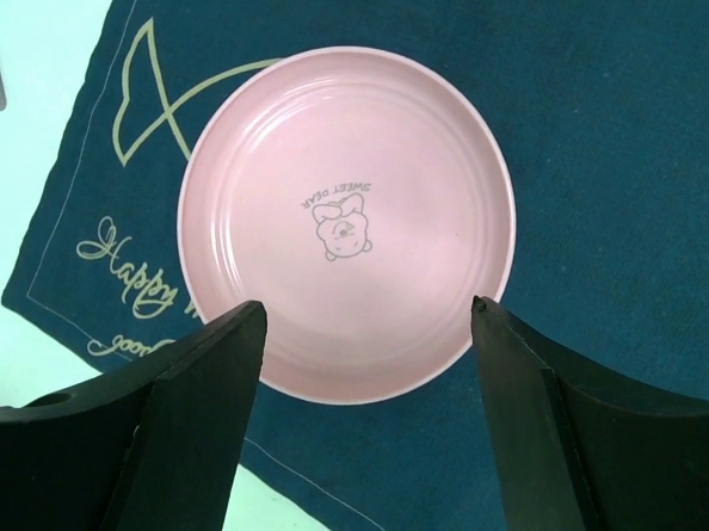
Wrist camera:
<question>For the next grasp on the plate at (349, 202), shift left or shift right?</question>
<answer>left</answer>
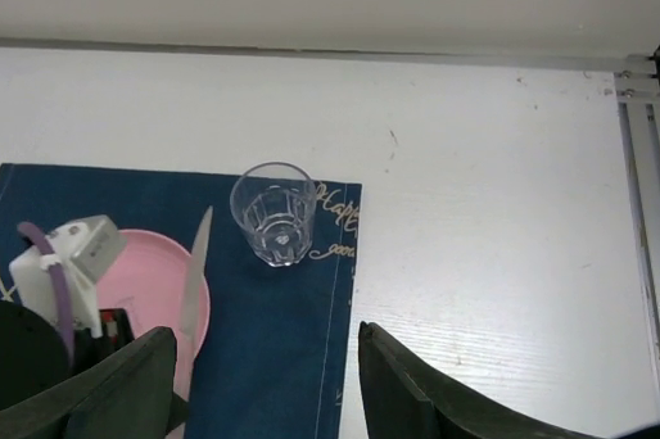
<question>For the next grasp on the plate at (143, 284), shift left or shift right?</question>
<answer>left</answer>
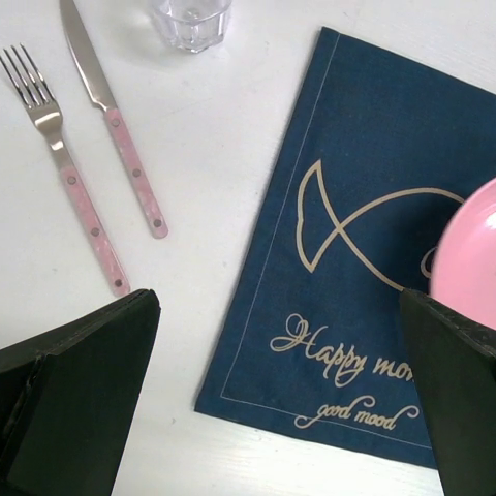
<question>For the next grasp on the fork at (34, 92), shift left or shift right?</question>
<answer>left</answer>
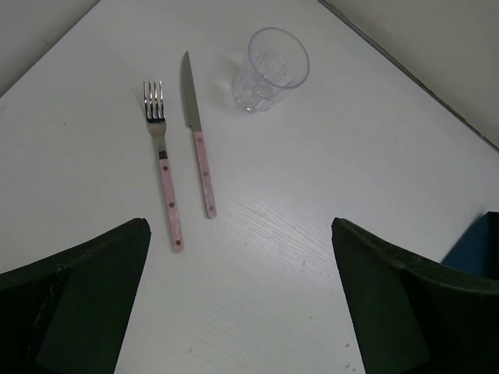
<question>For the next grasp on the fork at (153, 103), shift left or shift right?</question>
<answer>left</answer>
